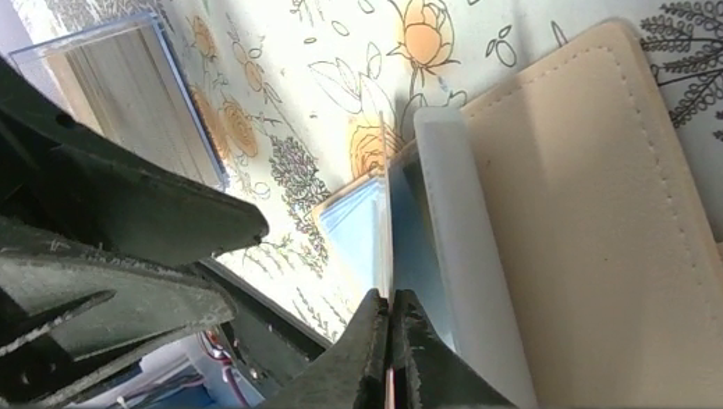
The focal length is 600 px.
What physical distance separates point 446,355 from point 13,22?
77.9 centimetres

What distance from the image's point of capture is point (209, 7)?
0.753ft

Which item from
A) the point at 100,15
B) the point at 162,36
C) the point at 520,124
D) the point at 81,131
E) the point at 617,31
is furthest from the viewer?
the point at 100,15

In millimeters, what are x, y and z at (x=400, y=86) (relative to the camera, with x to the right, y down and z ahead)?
(10, -30, 154)

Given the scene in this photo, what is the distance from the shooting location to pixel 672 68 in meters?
0.093

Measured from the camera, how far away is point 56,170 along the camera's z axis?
0.728 ft

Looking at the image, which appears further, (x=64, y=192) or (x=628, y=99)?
(x=64, y=192)

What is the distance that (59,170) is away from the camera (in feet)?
0.728

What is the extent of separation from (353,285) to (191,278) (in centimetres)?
7.8

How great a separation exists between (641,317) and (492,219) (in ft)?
0.121

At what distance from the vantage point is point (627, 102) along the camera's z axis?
0.099 metres

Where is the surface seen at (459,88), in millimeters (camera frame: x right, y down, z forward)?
(22, -26, 136)

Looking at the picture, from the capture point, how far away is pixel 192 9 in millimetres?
244

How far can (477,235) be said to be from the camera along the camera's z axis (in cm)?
12.4

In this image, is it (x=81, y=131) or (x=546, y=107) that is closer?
(x=546, y=107)

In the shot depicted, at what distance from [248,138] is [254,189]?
3.4cm

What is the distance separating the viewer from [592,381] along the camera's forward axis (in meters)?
0.122

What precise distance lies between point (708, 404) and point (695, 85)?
0.190 feet

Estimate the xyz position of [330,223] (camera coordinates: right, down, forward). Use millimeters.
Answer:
(-10, 7, 210)

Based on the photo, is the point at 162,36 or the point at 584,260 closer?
the point at 584,260

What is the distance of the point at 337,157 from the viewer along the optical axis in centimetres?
20.2

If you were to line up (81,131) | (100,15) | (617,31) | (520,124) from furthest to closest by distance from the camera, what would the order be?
(100,15) → (81,131) → (520,124) → (617,31)

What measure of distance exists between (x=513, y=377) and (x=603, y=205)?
1.56 inches
